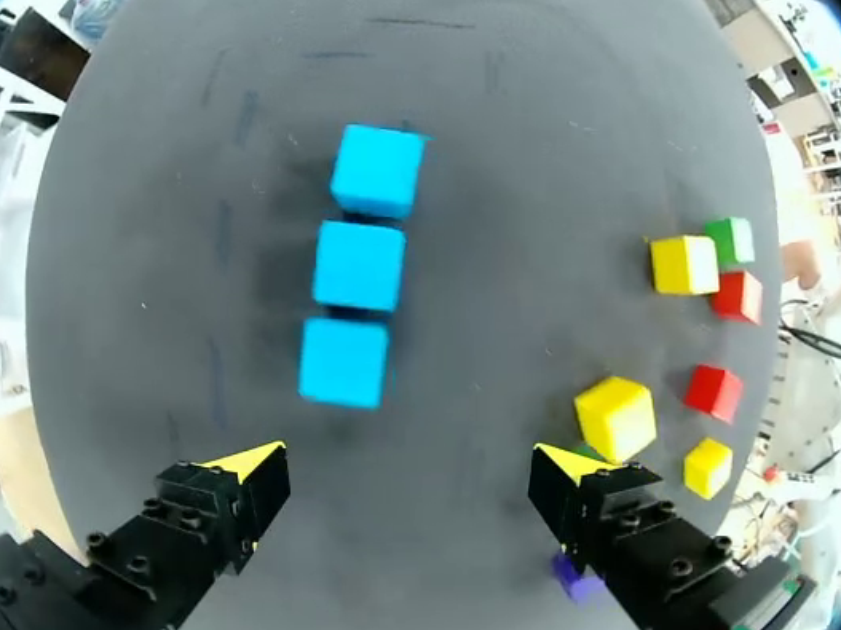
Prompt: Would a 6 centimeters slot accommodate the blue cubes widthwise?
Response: Yes

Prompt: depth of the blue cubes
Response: 11.9 centimeters

